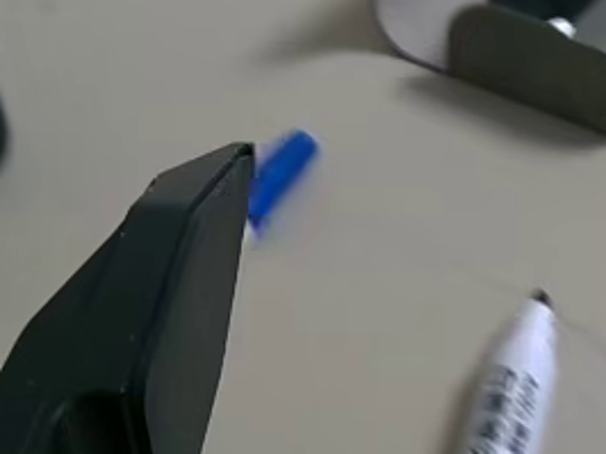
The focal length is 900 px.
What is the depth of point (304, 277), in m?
0.211
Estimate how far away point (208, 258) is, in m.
0.104
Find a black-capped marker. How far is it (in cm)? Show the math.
Location: (497, 420)
Edge pixels: (470, 417), (540, 440)
Size in pixels = sqrt((540 - 470)^2 + (440 - 417)^2) = 74 px
True size: about 1.4 cm
Depth = focal length * true size / size in pixels = 900 * 1.4 / 74 = 17.0 cm
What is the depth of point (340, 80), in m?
0.273
